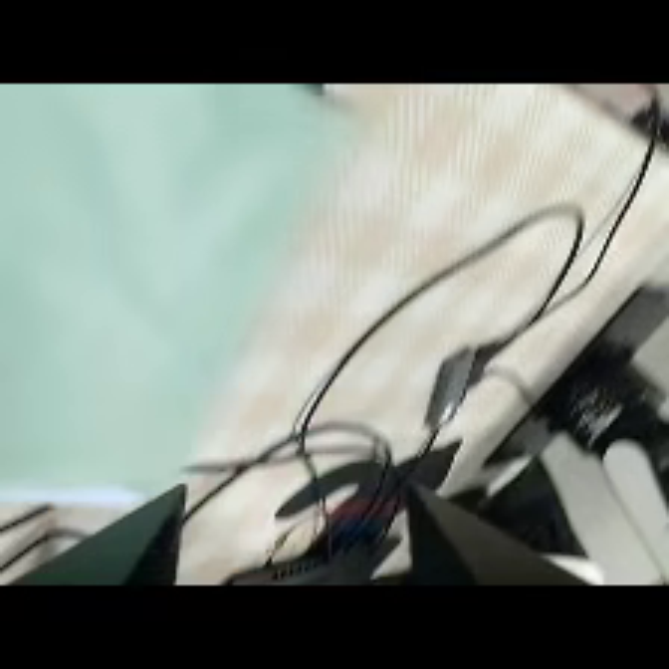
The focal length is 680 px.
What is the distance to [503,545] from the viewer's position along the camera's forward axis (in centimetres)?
15.2

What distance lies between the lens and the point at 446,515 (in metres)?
0.171

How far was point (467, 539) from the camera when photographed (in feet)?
0.509

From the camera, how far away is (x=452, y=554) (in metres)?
0.157

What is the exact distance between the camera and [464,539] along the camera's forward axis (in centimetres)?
15.5

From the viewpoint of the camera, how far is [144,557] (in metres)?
0.153
